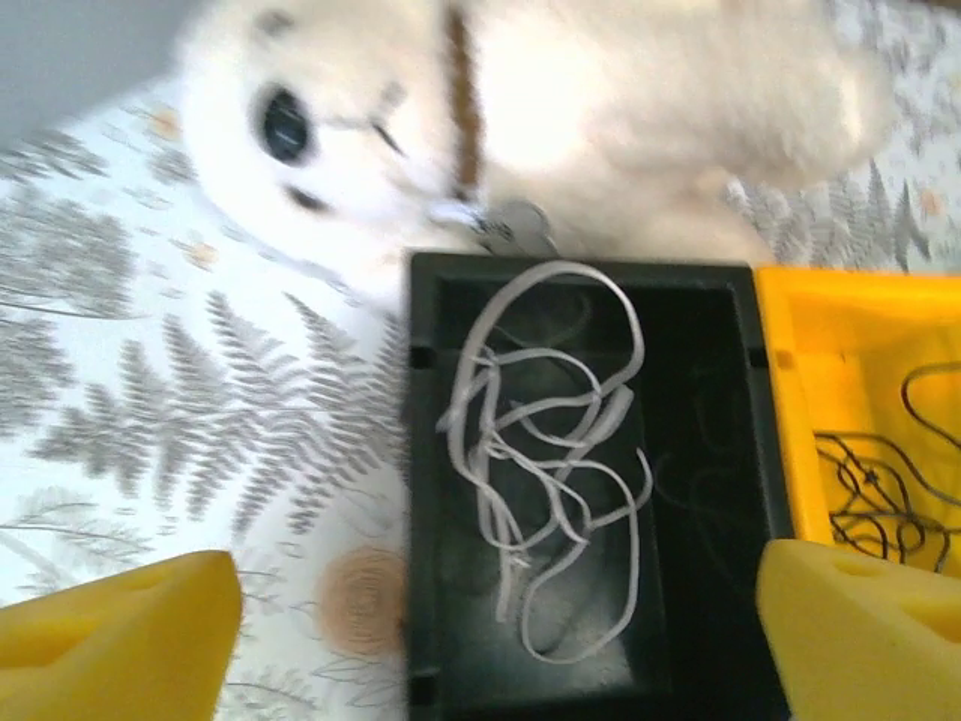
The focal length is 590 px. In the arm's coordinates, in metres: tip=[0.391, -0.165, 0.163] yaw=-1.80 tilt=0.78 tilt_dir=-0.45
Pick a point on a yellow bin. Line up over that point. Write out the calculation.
Yellow bin: at (789, 346)
Spot straight below the gripper: (442, 563)
Offset right in the picture ≈ 0.116 m
Offset up in the picture ≈ 0.067 m
Picture right, in the arm's axes = (cos(yaw), sin(yaw)) = (cos(-1.80), sin(-1.80)) = (-0.227, -0.974)
Picture up, in the arm's axes = (-sin(yaw), cos(yaw)) = (0.974, -0.227)
Move = offset right × picture right + offset up × picture up = 0.116 × (-0.227, -0.974) + 0.067 × (0.974, -0.227) = (0.039, -0.128) m
Target = tip + move = (0.391, -0.165) + (0.039, -0.128) = (0.430, -0.293) m
Length of the move = √(0.039² + (-0.128)²) = 0.134 m
Lined up before moving (within 0.02 m)? 0.134 ≥ 0.02, so no
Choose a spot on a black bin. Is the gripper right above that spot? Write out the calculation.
Black bin: at (706, 496)
Spot straight below the gripper: (442, 563)
Offset right in the picture ≈ 0.100 m
Offset up in the picture ≈ 0.020 m
Picture right, in the arm's axes = (cos(yaw), sin(yaw)) = (cos(-1.80), sin(-1.80)) = (-0.227, -0.974)
Picture up, in the arm's axes = (-sin(yaw), cos(yaw)) = (0.974, -0.227)
Move = offset right × picture right + offset up × picture up = 0.100 × (-0.227, -0.974) + 0.020 × (0.974, -0.227) = (-0.003, -0.102) m
Target = tip + move = (0.391, -0.165) + (-0.003, -0.102) = (0.388, -0.267) m
Length of the move = √((-0.003)² + (-0.102)²) = 0.102 m
Lined up (within 0.02 m)? 0.102 ≥ 0.02, so no
